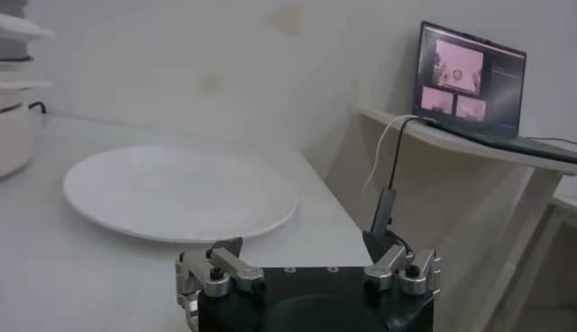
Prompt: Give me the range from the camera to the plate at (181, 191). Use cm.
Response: Approx. 45.4 cm.

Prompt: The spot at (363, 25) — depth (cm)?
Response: Approx. 76.6 cm.

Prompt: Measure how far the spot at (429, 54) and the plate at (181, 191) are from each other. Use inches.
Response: Approx. 27.4 in.

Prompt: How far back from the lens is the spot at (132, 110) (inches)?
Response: Approx. 28.1 in.

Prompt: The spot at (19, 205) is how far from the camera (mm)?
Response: Approx. 344 mm.

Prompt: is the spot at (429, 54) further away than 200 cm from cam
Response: No.

